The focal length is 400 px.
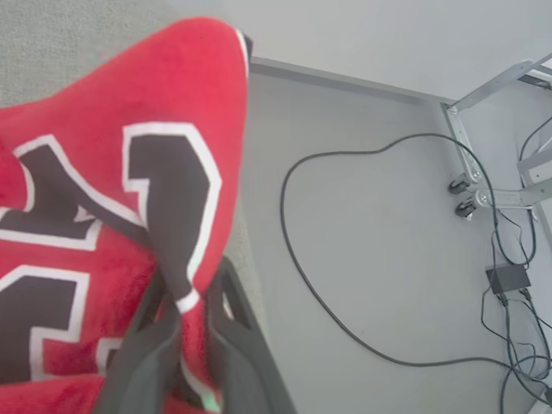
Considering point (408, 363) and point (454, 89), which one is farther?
point (454, 89)

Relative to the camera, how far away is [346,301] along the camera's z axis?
804 mm

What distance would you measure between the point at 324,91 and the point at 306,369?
618 mm

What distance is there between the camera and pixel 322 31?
81.2 cm

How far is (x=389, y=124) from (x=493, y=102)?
49.3cm

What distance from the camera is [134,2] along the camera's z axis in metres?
0.340

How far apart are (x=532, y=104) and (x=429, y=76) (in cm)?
62.6

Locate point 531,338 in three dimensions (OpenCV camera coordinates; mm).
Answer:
(568, 298, 1043)

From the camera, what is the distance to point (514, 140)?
1344 mm

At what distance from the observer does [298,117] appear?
2.993 ft

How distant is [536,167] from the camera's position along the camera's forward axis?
120.7cm

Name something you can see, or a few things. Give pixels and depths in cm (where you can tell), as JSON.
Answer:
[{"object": "looping black cable", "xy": [316, 290]}, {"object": "pale floor", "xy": [381, 233], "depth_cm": 91.4}]

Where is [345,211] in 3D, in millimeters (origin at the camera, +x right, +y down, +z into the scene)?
(140, 10, 882)

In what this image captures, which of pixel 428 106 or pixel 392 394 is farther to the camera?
pixel 428 106

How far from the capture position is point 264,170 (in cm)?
80.9

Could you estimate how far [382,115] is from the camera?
1.063 m

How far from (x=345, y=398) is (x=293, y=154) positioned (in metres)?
0.463
